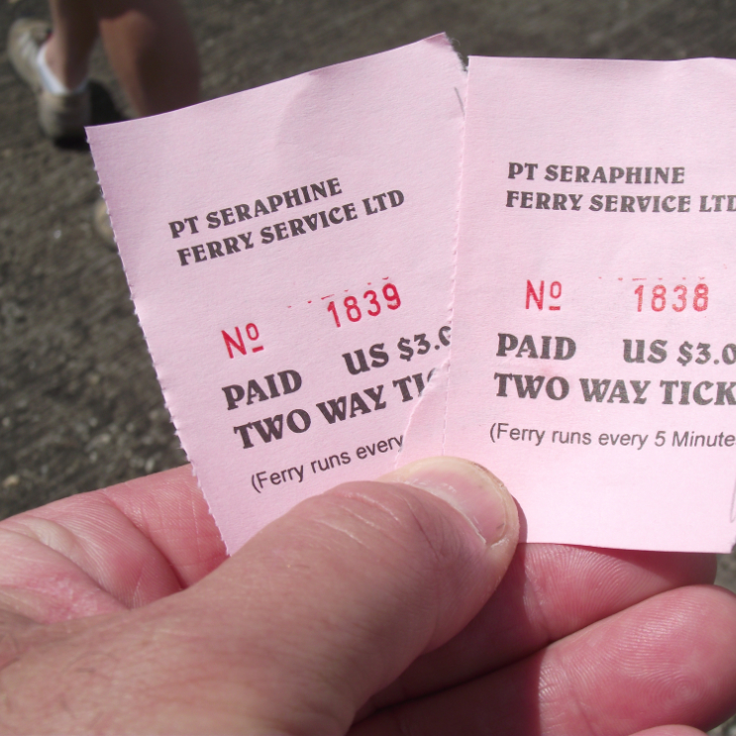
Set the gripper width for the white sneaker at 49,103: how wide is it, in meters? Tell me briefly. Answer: 0.09 m
